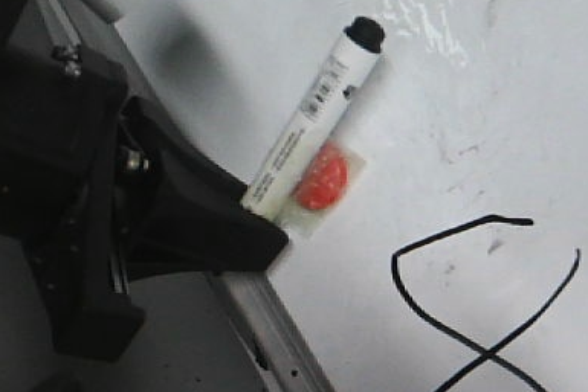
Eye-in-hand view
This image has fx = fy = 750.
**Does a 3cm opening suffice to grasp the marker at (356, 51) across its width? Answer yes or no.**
yes

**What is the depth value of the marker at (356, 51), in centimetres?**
27.8cm

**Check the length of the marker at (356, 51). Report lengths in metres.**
0.089m

